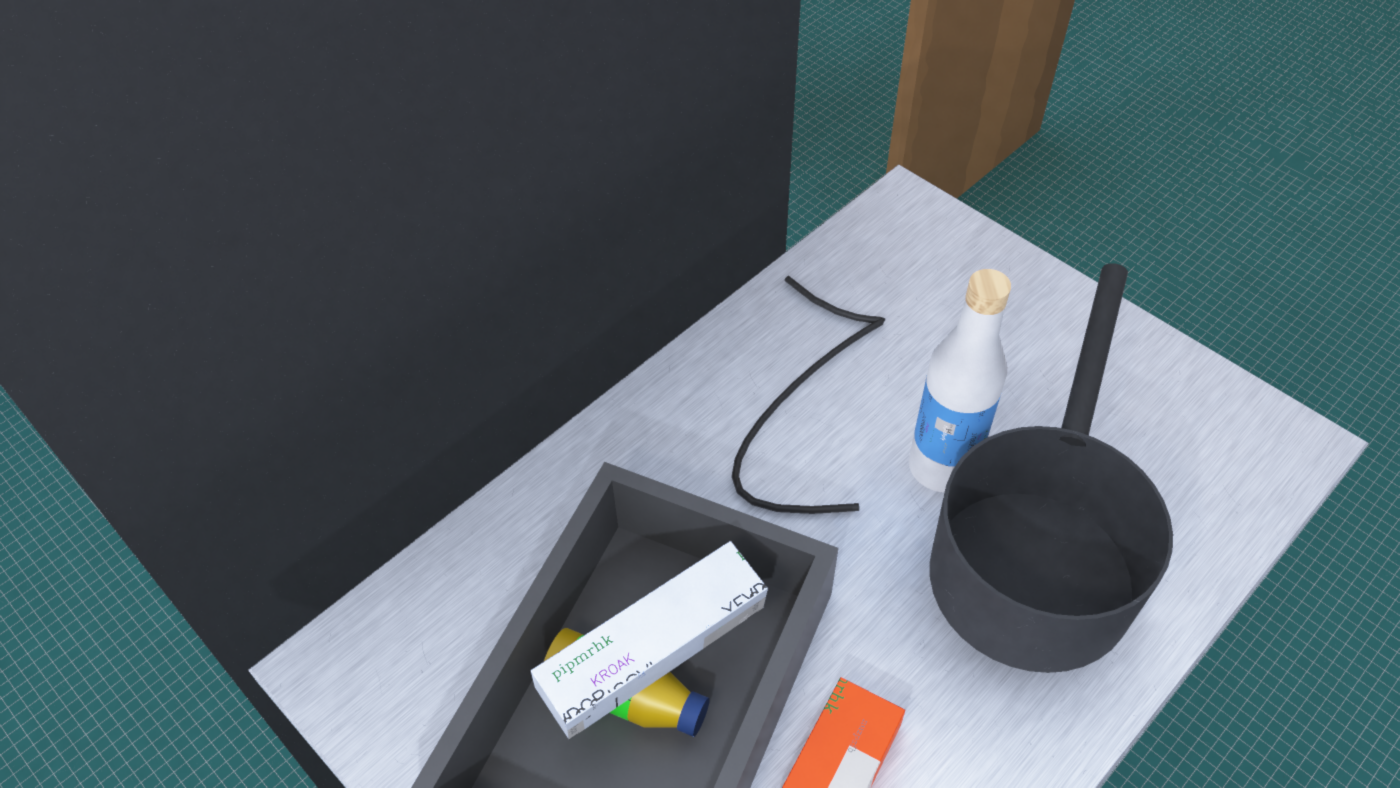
The pot @ 1052,529 has a depth from the camera of 99.2 cm.
Looking through the camera, the bottle @ 962,383 is about 90.8 cm away.
Of the spot at 840,345 and the spot at 451,723, the camera is farther from the spot at 840,345.
